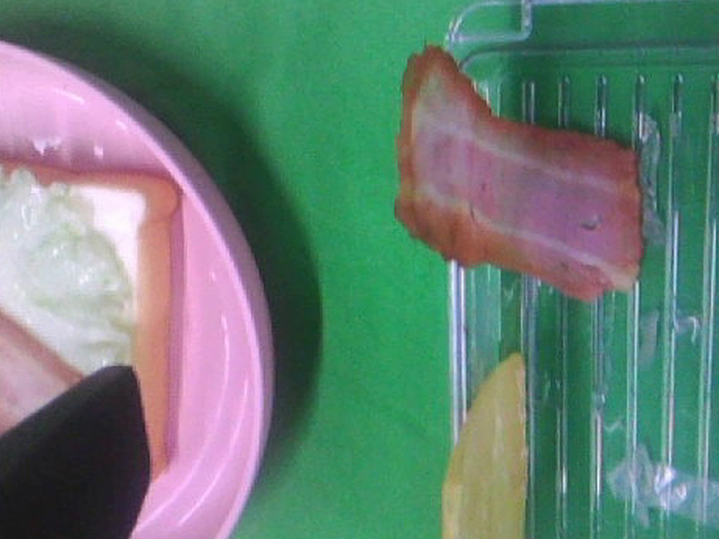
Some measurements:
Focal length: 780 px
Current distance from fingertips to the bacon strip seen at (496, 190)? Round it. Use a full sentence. The gap from the gripper tips to the bacon strip seen at (496, 190) is around 12 centimetres.
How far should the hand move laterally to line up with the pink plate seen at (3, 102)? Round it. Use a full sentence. Relative to the jaws, the side-to-side position of the pink plate seen at (3, 102) is 14 centimetres left.
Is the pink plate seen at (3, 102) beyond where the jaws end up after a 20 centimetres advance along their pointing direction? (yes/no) No.
